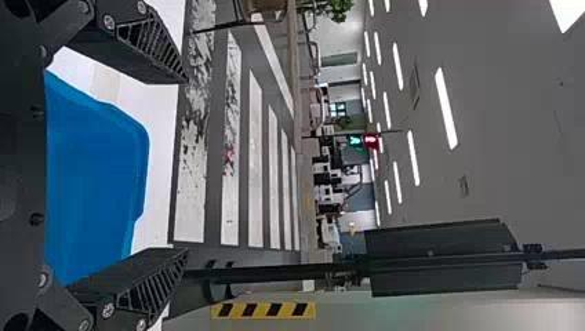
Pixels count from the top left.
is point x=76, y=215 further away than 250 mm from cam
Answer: yes
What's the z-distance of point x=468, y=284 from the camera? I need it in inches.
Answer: Somewhere near 56.8 in.
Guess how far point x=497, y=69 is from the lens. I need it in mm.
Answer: Point x=497, y=69 sits about 2889 mm away.
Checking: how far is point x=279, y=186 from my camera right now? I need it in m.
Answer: 4.826 m from the camera.
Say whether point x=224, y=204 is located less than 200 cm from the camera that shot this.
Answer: no
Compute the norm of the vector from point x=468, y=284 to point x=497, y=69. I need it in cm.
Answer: Best guess: 237.2 cm.
